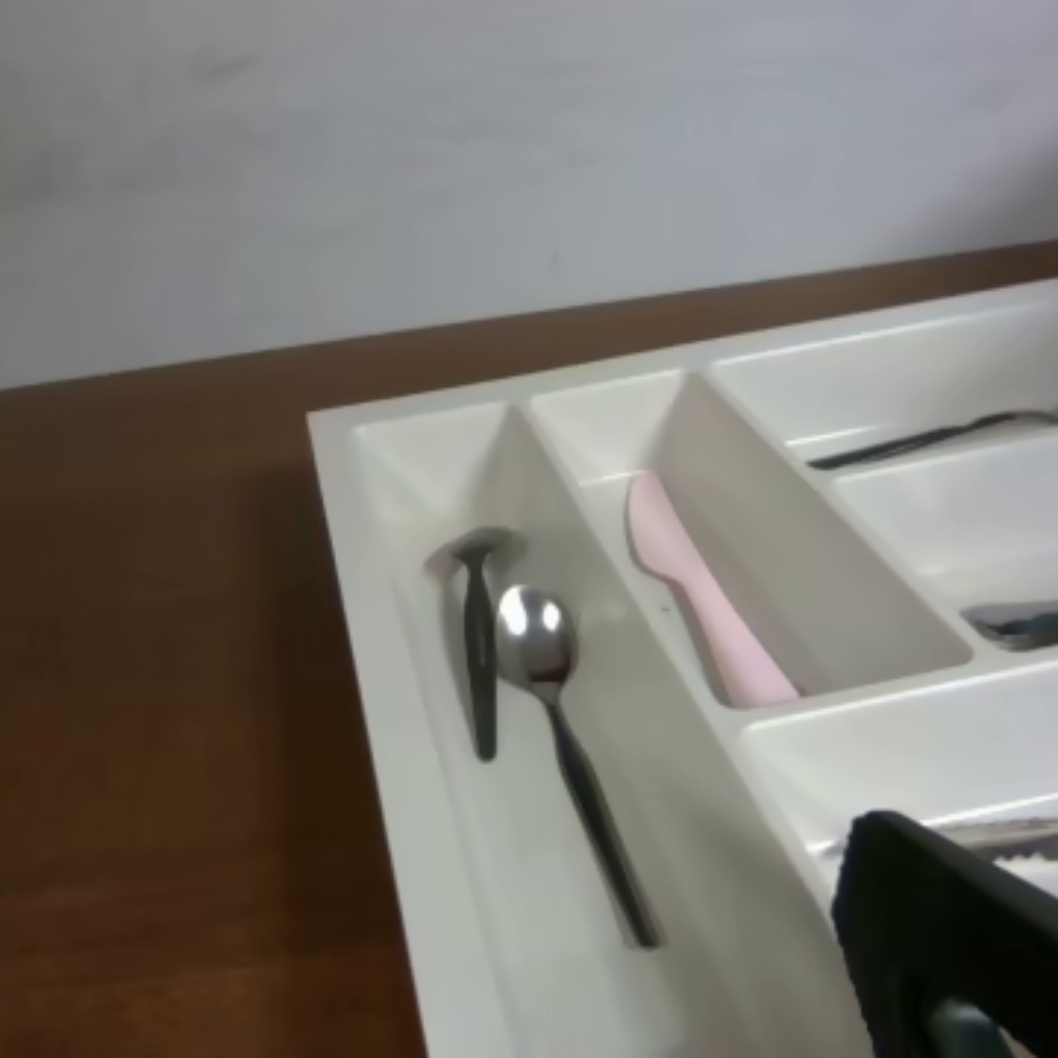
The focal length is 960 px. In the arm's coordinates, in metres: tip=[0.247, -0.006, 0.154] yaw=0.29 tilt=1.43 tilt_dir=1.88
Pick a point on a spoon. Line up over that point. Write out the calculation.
Spoon: at (530, 615)
Going straight down, the gripper lands: below the image
Gap right in the image ≈ 0.034 m
Gap up in the image ≈ 0.204 m
Image right, in the arm's axes = (cos(yaw), sin(yaw)) = (cos(0.29), sin(0.29)) = (0.958, 0.286)
Image up, in the arm's axes = (-sin(yaw), cos(yaw)) = (-0.286, 0.958)
Move = gap right × image right + gap up × image up = 0.034 × (0.958, 0.286) + 0.204 × (-0.286, 0.958) = (-0.026, 0.205) m
Goal = tip + move = (0.247, -0.006) + (-0.026, 0.205) = (0.221, 0.199) m
Length of the move = √((-0.026)² + 0.205²) = 0.207 m
Lined up before the move (within 0.02 m)? 0.207 ≥ 0.02, so no
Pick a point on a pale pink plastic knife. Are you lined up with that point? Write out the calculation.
Pale pink plastic knife: at (753, 677)
Going straight down, the gripper lands: below the image
Gap right in the image ≈ 0.107 m
Gap up in the image ≈ 0.182 m
Image right, in the arm's axes = (cos(yaw), sin(yaw)) = (cos(0.29), sin(0.29)) = (0.958, 0.286)
Image up, in the arm's axes = (-sin(yaw), cos(yaw)) = (-0.286, 0.958)
Move = gap right × image right + gap up × image up = 0.107 × (0.958, 0.286) + 0.182 × (-0.286, 0.958) = (0.050, 0.205) m
Goal = tip + move = (0.247, -0.006) + (0.050, 0.205) = (0.297, 0.199) m
Length of the move = √(0.050² + 0.205²) = 0.211 m
Lined up (within 0.02 m)? 0.211 ≥ 0.02, so no
